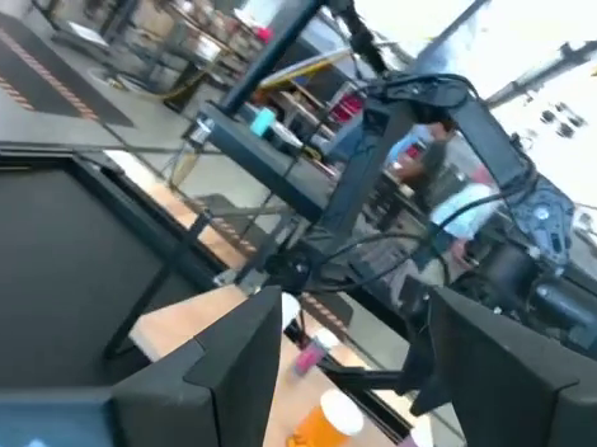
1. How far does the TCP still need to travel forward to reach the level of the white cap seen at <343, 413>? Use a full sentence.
The approach-axis offset between the TCP and the white cap seen at <343, 413> is 0.203 metres.
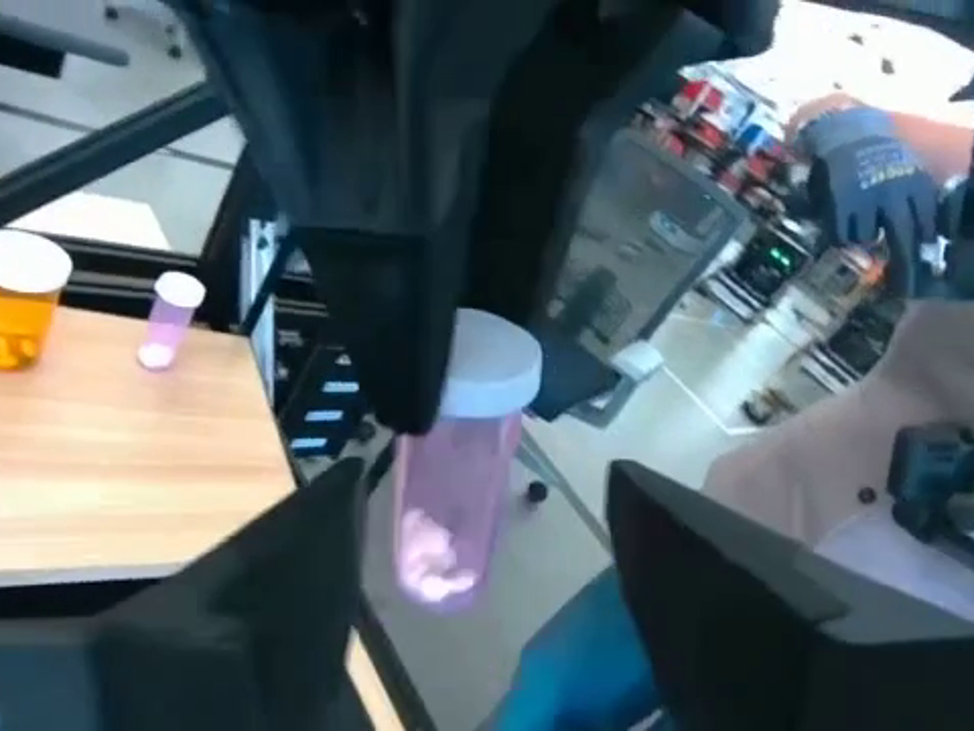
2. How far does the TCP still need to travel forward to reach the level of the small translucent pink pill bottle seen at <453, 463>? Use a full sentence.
The approach-axis offset between the TCP and the small translucent pink pill bottle seen at <453, 463> is 0.015 metres.
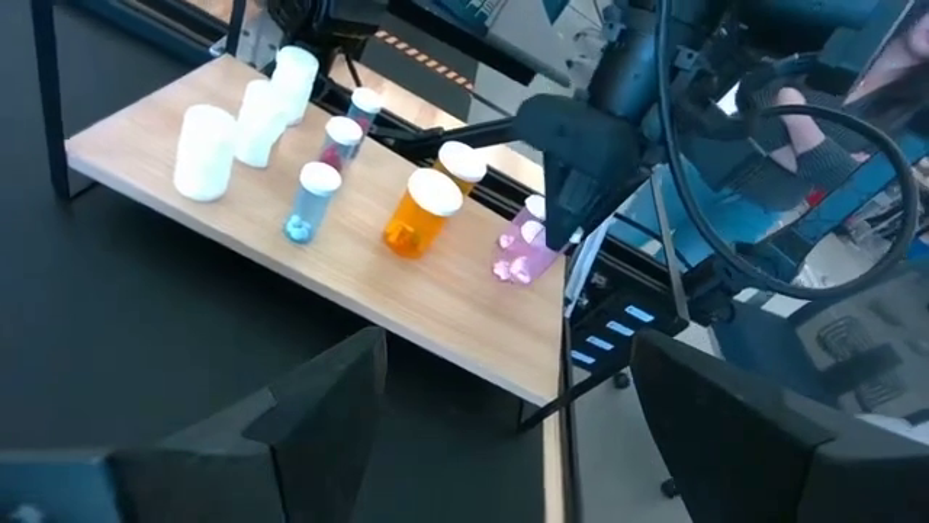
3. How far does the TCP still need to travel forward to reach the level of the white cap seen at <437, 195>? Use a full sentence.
The approach-axis offset between the TCP and the white cap seen at <437, 195> is 0.268 metres.
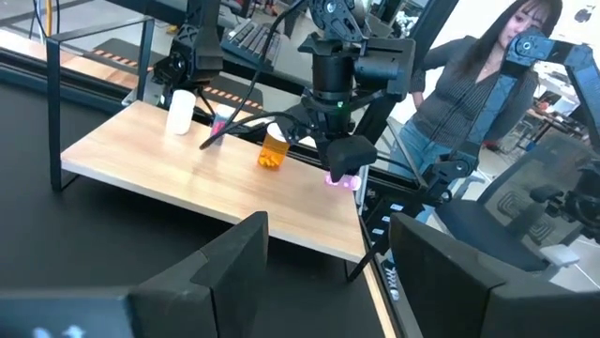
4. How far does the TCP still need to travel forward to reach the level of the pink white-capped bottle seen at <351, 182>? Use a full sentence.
The approach-axis offset between the TCP and the pink white-capped bottle seen at <351, 182> is 0.407 metres.
